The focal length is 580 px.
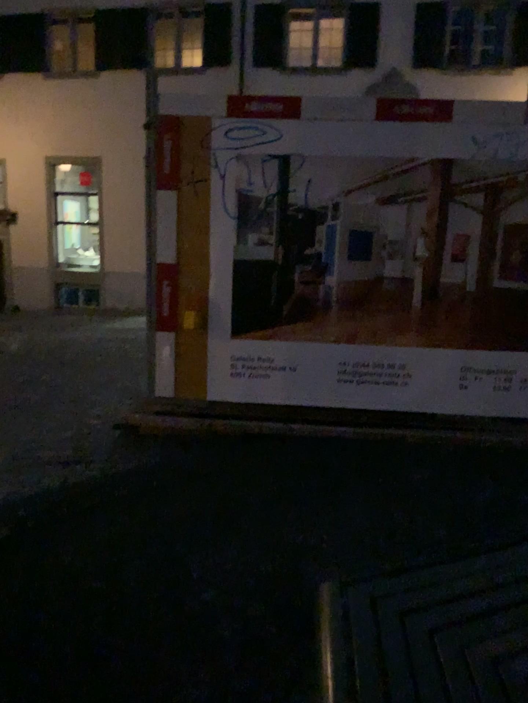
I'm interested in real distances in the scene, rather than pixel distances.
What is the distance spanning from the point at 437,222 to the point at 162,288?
1.98 m

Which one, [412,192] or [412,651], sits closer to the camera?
[412,651]

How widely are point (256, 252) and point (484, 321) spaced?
1.66 meters

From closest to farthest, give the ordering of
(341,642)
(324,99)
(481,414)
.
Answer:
(341,642) → (324,99) → (481,414)

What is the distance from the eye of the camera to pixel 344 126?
3.94 m

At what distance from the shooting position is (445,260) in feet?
13.2

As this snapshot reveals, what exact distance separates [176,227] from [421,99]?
1.87 meters

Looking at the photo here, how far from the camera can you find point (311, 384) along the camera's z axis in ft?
13.9

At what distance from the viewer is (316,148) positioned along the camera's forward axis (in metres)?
3.95

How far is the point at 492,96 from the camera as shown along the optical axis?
12.6 feet

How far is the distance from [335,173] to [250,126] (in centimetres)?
66

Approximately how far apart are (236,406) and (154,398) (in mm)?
628

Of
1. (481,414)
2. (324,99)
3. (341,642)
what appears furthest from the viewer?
(481,414)

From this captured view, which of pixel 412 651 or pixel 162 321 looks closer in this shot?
pixel 412 651

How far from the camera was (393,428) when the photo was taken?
419cm

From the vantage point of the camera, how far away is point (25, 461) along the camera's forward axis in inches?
153

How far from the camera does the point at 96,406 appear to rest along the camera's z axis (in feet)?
16.4

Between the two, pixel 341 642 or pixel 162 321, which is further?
pixel 162 321

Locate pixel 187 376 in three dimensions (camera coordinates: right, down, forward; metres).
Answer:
(-0.56, 0.24, 4.26)

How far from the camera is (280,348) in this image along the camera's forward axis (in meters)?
4.18

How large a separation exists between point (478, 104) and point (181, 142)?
2.01 m

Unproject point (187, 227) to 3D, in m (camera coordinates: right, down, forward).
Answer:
(-0.54, -0.82, 4.11)

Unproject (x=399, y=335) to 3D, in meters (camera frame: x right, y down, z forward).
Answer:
(0.96, -0.06, 4.11)
